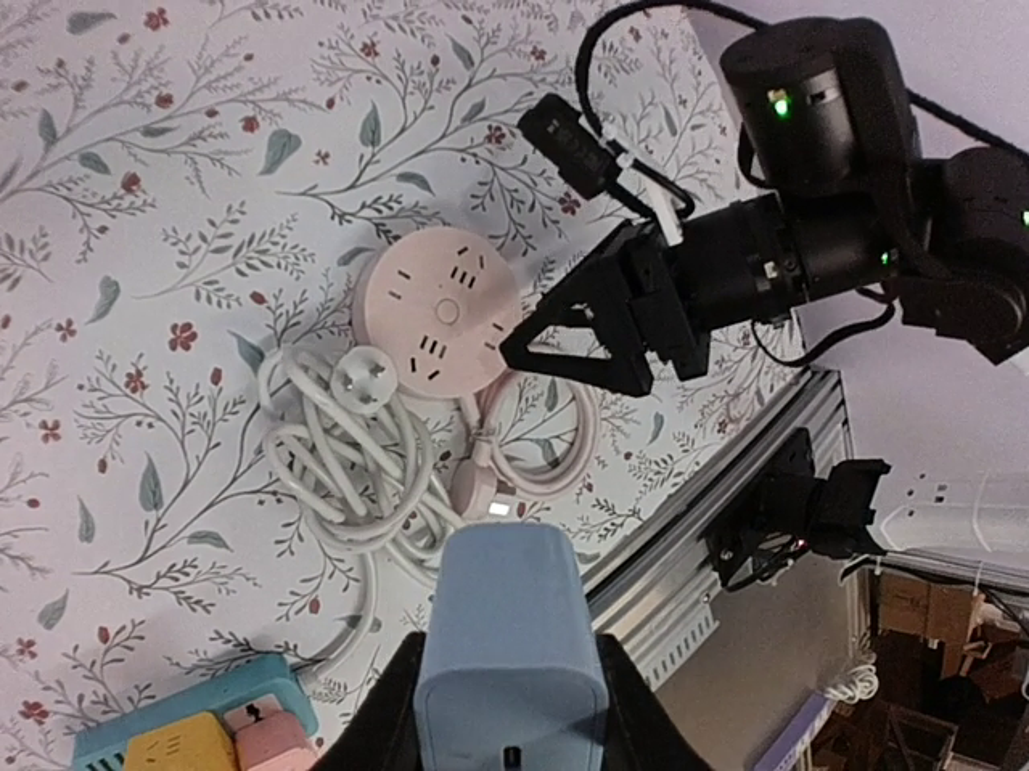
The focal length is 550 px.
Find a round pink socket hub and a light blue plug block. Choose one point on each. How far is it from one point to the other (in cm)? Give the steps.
Round pink socket hub: at (438, 305), depth ~ 30.9 cm
Light blue plug block: at (262, 678), depth ~ 25.6 cm
Offset in the image plane ~ 23.3 cm
Depth offset = 30.9 - 25.6 = 5.3 cm
Straight-line distance = sqrt(offset in the image plane**2 + depth offset**2) = sqrt(23.3**2 + 5.3**2) = 23.9 cm
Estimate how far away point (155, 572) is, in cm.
25.0
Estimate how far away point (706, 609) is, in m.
0.484
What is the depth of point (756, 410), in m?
0.519
